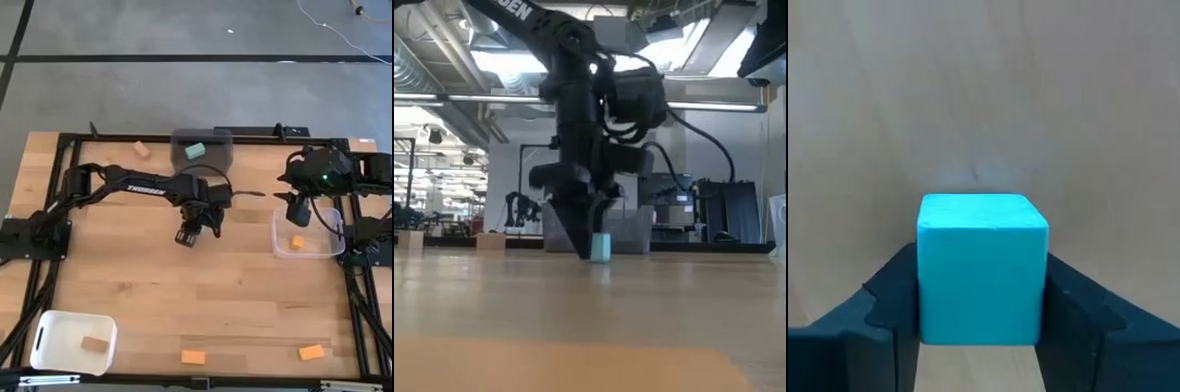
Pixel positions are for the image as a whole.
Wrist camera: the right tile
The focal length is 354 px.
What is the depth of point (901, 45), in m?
0.110
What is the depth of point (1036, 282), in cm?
8.1
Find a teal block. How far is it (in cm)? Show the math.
Pixel: (982, 267)
Edge pixels: (918, 269), (1045, 269)
Apparent size = 1045 - 918 = 127 px
True size ~ 2.9 cm
Distance from the camera = focal length * true size / apparent size = 354 * 2.9 / 127 = 8.1 cm
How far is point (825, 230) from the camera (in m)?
0.124
